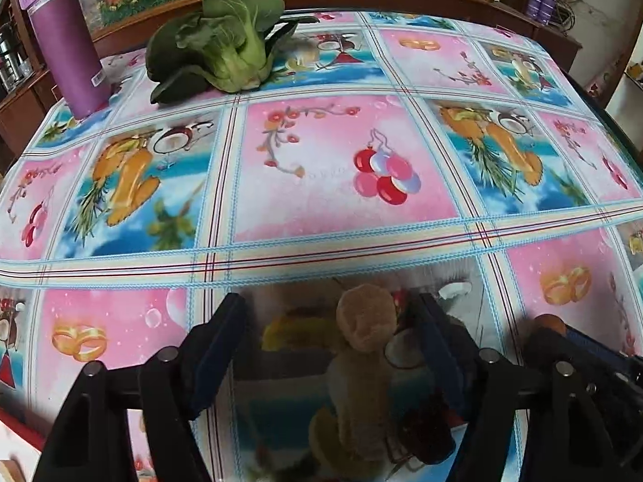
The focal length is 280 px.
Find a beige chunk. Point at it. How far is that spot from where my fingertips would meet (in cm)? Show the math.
Where the fingertips would meet: pixel (326, 299), depth ≈ 13.1 cm
Beige chunk: pixel (365, 314), depth ≈ 10.5 cm
Ahead = object depth - fingertip depth = 10.5 - 13.1 = -2.6 cm
Right of the fingertips ≈ 1.5 cm
Down from the fingertips ≈ -0.1 cm
Straight-line distance = √(ahead² + right² + down²) = √((-2.6)² + 1.5² + (-0.1)²) = 3.0 cm
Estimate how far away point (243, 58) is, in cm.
18.8
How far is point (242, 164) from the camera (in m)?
0.17
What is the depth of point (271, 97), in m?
0.21
